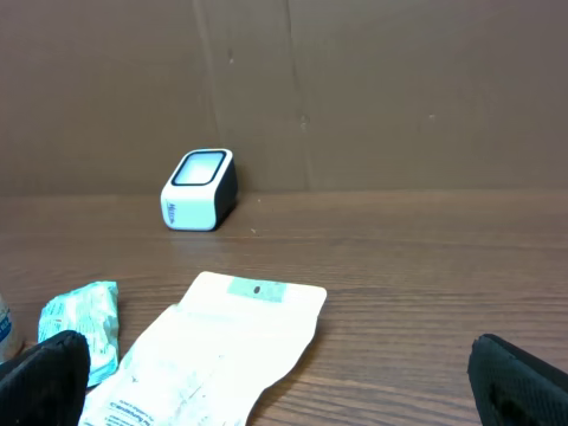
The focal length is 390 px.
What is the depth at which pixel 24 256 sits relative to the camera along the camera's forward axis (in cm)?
58.0

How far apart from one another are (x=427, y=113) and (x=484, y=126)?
81mm

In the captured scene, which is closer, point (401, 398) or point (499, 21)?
point (401, 398)

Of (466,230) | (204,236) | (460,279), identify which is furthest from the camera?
(204,236)

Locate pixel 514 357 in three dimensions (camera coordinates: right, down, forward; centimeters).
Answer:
(4.7, 3.0, 7.8)

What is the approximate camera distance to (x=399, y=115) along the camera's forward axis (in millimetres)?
567

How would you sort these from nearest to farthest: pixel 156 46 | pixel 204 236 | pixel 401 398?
pixel 401 398 → pixel 204 236 → pixel 156 46

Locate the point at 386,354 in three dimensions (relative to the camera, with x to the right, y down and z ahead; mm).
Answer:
(86, 118, 320)

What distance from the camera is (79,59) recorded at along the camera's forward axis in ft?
2.213

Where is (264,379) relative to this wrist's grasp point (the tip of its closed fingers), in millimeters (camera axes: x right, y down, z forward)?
(-16, 94, 201)

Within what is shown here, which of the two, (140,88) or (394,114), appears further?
(140,88)

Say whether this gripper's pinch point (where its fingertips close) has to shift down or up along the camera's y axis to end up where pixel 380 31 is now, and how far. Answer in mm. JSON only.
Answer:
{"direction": "up", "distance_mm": 285}

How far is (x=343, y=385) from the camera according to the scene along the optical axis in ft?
0.984

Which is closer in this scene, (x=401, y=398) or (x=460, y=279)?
(x=401, y=398)

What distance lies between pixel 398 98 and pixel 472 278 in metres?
0.288

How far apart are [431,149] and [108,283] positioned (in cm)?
47.5

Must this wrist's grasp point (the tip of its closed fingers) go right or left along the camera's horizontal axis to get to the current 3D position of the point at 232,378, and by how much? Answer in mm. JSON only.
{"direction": "left", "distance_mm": 41}

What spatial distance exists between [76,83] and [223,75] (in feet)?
0.970

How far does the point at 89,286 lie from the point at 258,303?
0.616 feet

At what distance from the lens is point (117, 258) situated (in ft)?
1.747

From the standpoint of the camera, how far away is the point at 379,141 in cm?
59.3

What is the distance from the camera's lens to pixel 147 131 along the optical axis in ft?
2.305

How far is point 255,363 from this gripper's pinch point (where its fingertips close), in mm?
230

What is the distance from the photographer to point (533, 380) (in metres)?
0.071

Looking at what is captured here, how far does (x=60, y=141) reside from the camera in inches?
30.55

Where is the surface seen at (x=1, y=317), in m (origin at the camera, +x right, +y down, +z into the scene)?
(-0.262, 0.097, 0.355)

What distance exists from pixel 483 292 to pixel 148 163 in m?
0.607
